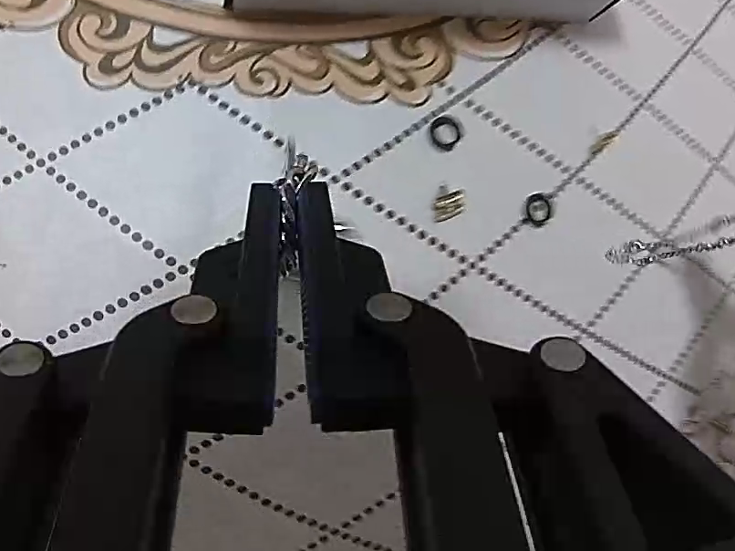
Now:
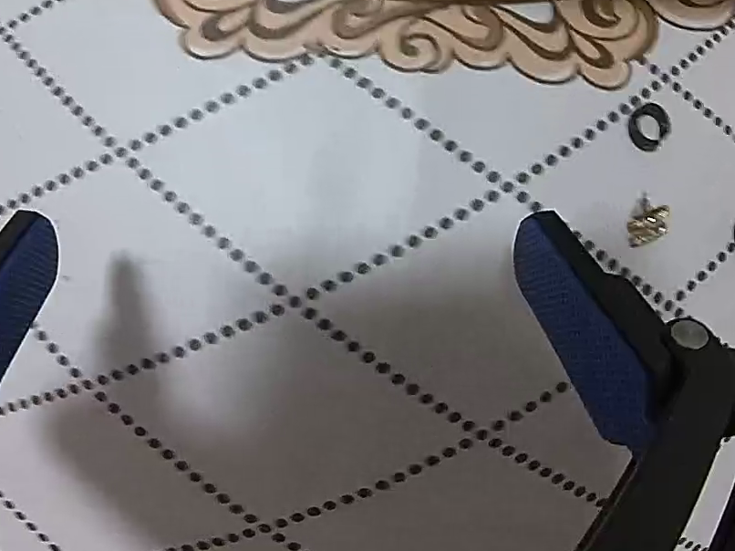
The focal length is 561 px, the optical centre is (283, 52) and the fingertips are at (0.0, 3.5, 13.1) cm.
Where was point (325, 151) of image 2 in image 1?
[196, 157]
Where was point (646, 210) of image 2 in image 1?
[446, 194]
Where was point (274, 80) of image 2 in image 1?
[157, 104]
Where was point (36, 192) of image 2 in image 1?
out of view
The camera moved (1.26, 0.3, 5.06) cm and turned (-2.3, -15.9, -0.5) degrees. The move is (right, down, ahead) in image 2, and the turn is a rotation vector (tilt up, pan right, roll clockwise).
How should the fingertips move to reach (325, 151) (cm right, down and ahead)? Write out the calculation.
In image 1: (196, 157)
Lens distortion: too large to triangulate
Estimated depth ≈ 14.7 cm
Right of the camera = (x − centre x) × depth / focal length = (325 − 283) × 14.7 / 561 = 1.1 cm
Down from the camera = (y − centre y) × depth / focal length = (151 − 52) × 14.7 / 561 = 2.6 cm
Offset = (right, down, depth) − fingertips = (1.1, 2.6, 14.7) − (0.0, 3.5, 13.1) = (1.1, -0.9, 1.6) cm
Between the fingers? no
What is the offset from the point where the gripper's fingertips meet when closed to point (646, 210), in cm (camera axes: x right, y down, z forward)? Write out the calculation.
In image 1: (446, 194)
Lens distortion: too large to triangulate
Estimated depth ≈ 12.9 cm
Right of the camera ≈ 10.2 cm
Down from the camera ≈ 4.5 cm
Offset = (right, down, depth) − fingertips = (10.2, 4.5, 12.9) − (0.0, 3.5, 13.1) = (10.2, 1.0, -0.2) cm
Between the fingers? no
